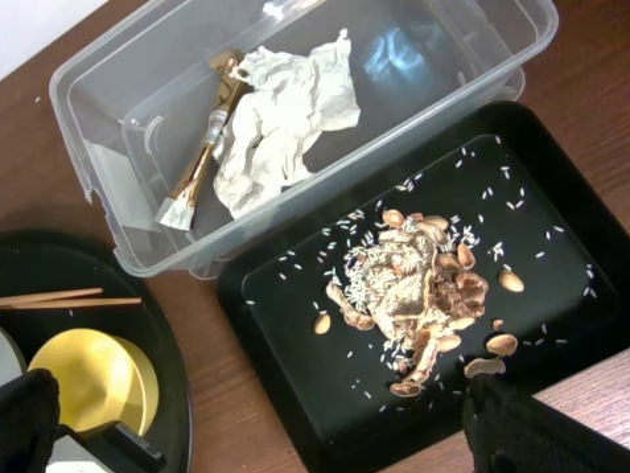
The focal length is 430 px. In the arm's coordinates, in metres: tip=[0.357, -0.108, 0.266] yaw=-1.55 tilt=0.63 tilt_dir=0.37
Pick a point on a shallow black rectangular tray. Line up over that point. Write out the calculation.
Shallow black rectangular tray: at (358, 428)
Going straight down, the gripper lands at: (339, 329)
Error right in the picture ≈ 0.012 m
Error up in the picture ≈ -0.078 m
Picture right, in the arm's axes = (cos(yaw), sin(yaw)) = (cos(-1.55), sin(-1.55)) = (0.021, -1.000)
Picture up, in the arm's axes = (-sin(yaw), cos(yaw)) = (1.000, 0.021)
Move = error right × picture right + error up × picture up = 0.012 × (0.021, -1.000) + (-0.078) × (1.000, 0.021) = (-0.078, -0.014) m
New position = tip + move = (0.357, -0.108) + (-0.078, -0.014) = (0.279, -0.122) m
Distance to move = √((-0.078)² + (-0.014)²) = 0.079 m
Lined up before moving (within 0.02 m)? 0.079 ≥ 0.02, so no
